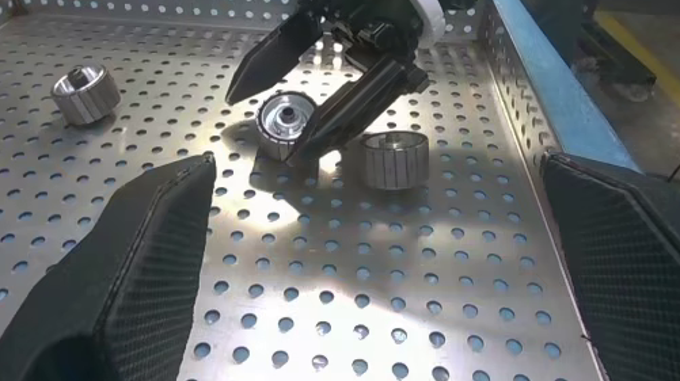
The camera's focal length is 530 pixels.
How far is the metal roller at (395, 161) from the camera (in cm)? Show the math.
True size: about 3.1 cm
Edge pixels: (364, 161), (428, 161)
Size in pixels = 428 - 364 = 64 px
Depth = focal length * true size / size in pixels = 530 * 3.1 / 64 = 25.7 cm
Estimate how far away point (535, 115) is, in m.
0.288
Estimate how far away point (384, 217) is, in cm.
25.4
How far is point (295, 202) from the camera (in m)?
0.263
